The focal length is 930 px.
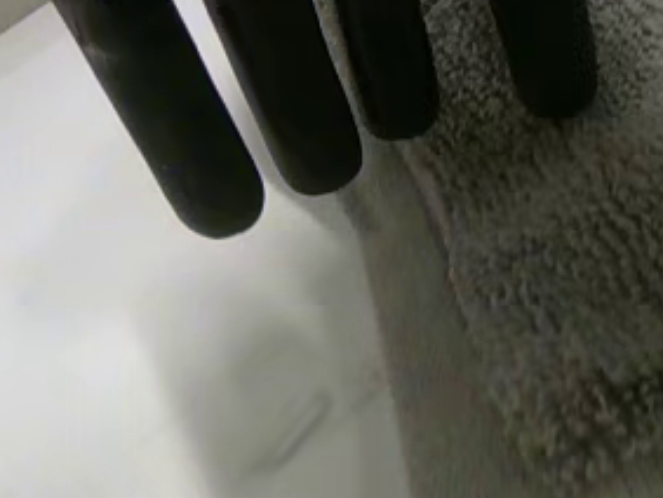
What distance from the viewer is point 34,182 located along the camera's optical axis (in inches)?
13.33

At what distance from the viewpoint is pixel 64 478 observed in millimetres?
183

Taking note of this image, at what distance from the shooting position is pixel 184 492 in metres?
0.159

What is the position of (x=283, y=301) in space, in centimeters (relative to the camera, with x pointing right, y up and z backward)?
(-0.9, -1.0, -18.4)

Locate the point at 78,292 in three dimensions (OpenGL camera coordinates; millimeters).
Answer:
(-62, -11, -245)

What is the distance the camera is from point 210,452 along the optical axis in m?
0.163

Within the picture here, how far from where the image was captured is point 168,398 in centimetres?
18.3

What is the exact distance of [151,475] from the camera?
16.7 cm

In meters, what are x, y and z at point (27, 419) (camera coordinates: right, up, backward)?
(-0.063, -0.036, -0.209)

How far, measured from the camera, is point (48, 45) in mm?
528

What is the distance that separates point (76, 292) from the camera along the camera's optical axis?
24.6 cm

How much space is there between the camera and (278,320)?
18.0 cm
